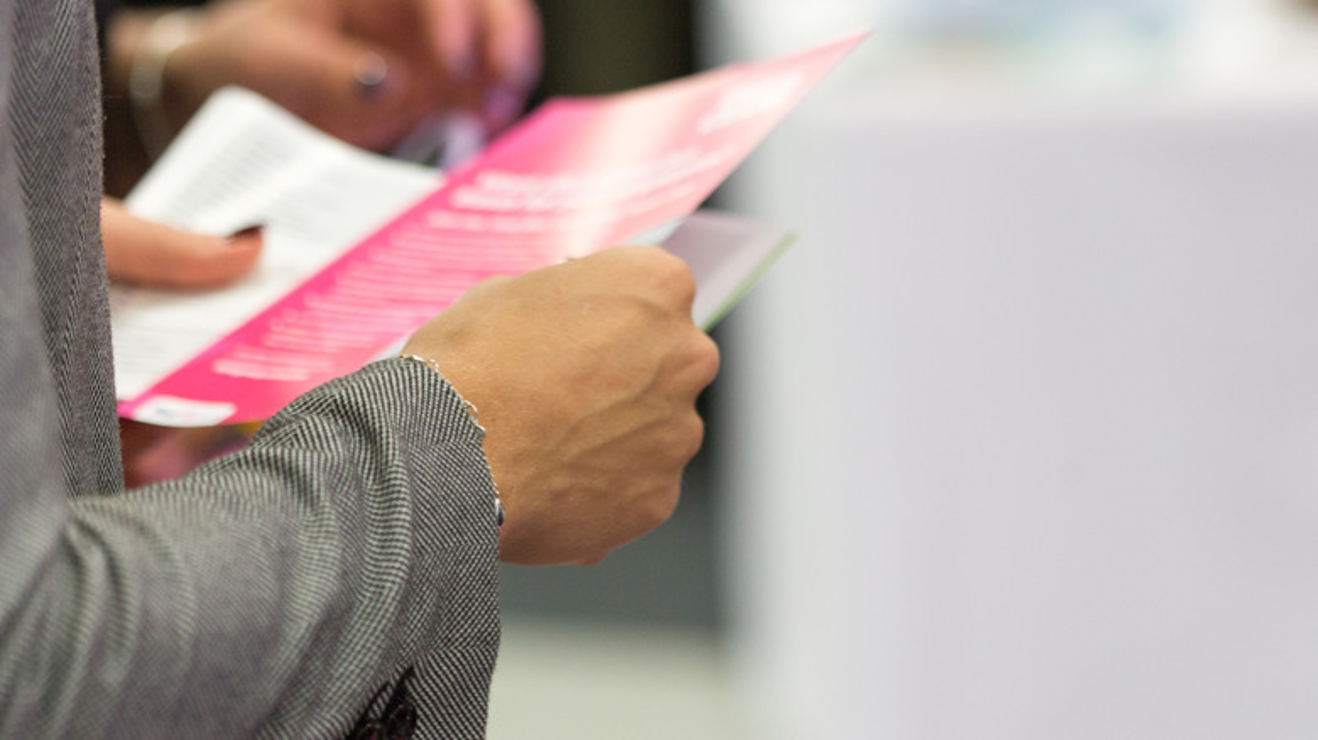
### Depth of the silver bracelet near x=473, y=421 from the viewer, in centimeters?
53.8 centimeters

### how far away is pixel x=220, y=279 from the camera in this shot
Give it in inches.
27.4 inches

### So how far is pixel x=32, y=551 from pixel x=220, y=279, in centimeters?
26.9 centimeters

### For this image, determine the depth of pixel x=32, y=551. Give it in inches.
17.3 inches

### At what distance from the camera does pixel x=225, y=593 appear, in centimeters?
47.4 centimeters

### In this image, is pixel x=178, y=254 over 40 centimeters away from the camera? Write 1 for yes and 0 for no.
1

